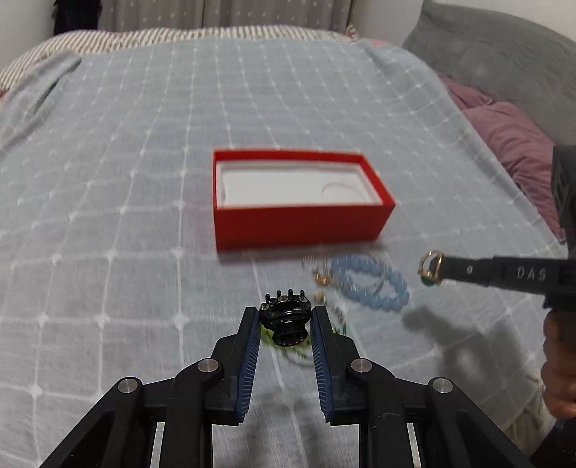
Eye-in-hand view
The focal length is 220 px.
- pixel 276,102 vs the bedspread at 143,179 farther: pixel 276,102
